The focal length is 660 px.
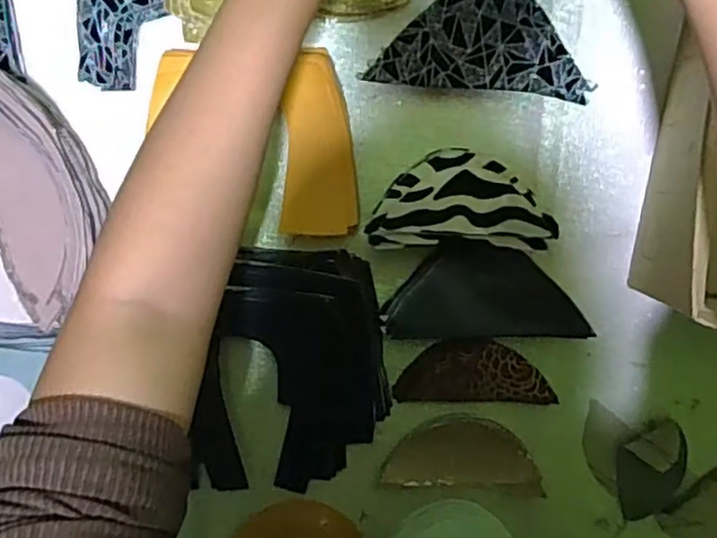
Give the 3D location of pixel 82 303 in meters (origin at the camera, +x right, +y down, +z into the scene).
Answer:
(-0.127, 0.016, 0.306)

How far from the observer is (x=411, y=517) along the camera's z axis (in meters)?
0.53

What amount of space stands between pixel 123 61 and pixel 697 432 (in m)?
0.52

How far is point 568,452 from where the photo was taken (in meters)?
0.53

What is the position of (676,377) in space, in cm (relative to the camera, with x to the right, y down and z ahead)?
(25.1, 8.6, 52.5)

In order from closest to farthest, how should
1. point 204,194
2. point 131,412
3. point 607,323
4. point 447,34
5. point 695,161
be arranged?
point 131,412 → point 204,194 → point 695,161 → point 447,34 → point 607,323

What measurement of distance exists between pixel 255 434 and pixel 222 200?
26.8 centimetres

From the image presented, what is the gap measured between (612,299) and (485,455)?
0.16m

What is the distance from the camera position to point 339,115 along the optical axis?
0.47 m

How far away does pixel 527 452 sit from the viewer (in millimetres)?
523

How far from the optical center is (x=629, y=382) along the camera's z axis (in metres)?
0.53

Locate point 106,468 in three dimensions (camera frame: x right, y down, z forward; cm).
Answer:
(-9.8, 7.8, 26.0)

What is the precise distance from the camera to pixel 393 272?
1.685 feet

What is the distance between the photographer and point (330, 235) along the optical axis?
483 millimetres

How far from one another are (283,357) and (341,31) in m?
0.24

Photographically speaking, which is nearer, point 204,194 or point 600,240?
point 204,194

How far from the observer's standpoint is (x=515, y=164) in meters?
0.50

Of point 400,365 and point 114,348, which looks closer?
point 114,348

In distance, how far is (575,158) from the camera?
19.61 inches

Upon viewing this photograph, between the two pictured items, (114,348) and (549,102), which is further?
(549,102)

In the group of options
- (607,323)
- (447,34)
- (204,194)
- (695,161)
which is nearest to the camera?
(204,194)

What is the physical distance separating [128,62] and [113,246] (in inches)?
8.97

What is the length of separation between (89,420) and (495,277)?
0.30 m
